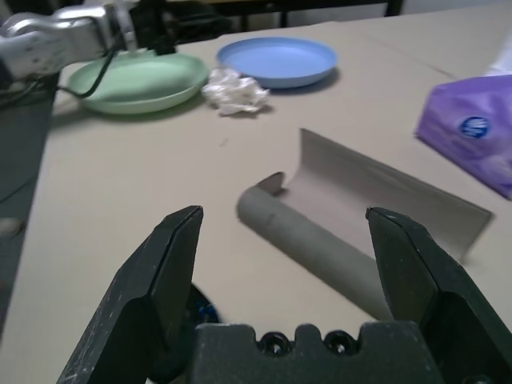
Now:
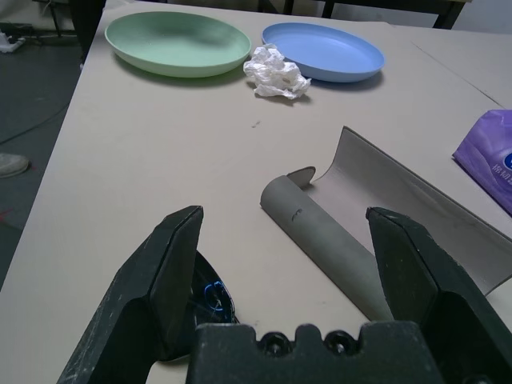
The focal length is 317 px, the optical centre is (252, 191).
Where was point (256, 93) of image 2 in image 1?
[219, 113]
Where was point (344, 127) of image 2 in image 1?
[302, 129]
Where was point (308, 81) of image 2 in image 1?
[267, 91]
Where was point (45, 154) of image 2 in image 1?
hidden
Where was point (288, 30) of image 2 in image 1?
[242, 47]
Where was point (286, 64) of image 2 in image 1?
[242, 80]
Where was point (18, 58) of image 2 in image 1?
out of view
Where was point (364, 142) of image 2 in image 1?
[322, 140]
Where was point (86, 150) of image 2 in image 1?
[65, 199]
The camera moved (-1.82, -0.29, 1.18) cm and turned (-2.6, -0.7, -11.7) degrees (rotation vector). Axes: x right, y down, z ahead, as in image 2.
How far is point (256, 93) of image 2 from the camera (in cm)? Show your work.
Match in image 1: (219, 113)
Lens distortion: small
With the camera's turn undone = (219, 113) rotated by (2.6, 0.7, 11.7) degrees = (241, 93)
Parallax in x = 241 − 256 = -15 px
Pixels from centre = 241 − 252 = -11 px
Depth = (focal length × move right − pixels from centre × move ahead) ÷ parallax = (317 × (-1.82) − (-11) × 1.18) ÷ (-15) = (-576.94 − (-12.98)) ÷ (-15) = -563.96 ÷ (-15) = 37.6 cm
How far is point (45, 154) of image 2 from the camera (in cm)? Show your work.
Match in image 1: hidden, so can't triangulate
Depth by eye ≈ 145.9 cm
